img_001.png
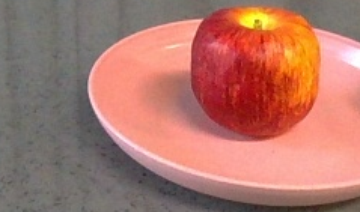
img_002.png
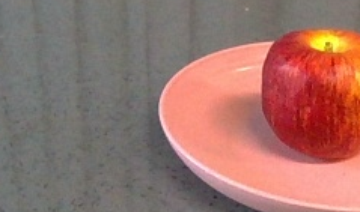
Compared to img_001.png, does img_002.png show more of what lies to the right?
No
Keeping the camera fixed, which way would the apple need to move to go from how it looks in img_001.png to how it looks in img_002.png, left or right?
Right
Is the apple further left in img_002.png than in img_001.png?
No
